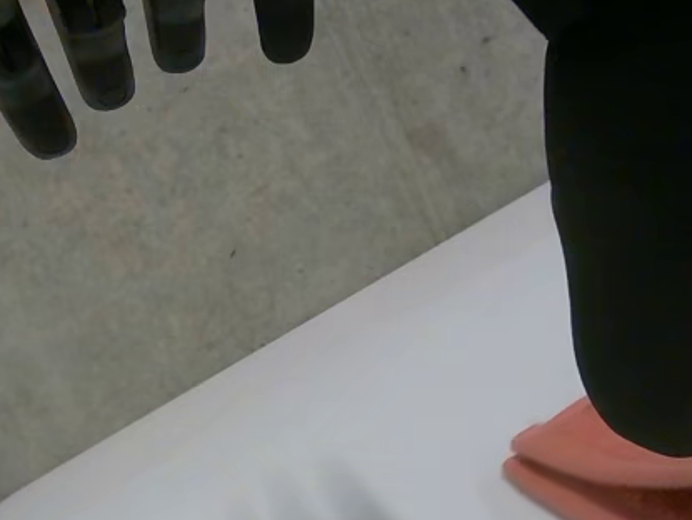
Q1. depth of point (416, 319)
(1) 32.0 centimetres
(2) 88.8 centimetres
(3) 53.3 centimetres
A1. (3) 53.3 centimetres

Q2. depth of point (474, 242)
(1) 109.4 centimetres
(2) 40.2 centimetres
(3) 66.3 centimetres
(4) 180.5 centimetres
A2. (3) 66.3 centimetres

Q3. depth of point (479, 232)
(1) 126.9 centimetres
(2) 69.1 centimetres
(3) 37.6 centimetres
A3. (2) 69.1 centimetres

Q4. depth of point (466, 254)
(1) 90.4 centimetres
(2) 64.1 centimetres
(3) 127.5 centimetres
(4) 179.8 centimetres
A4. (2) 64.1 centimetres

